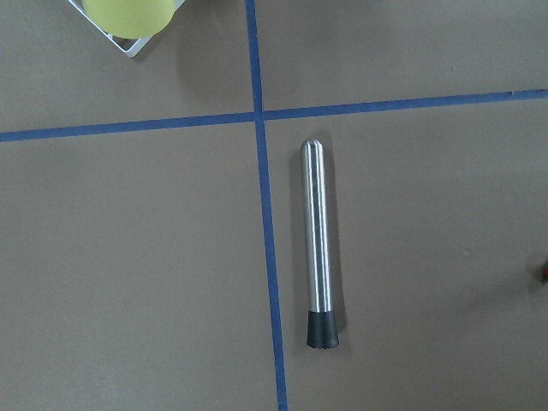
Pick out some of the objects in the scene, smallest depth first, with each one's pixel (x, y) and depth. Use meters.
1. silver metal muddler: [322, 332], 0.390 m
2. white plastic tray: [130, 48], 0.404 m

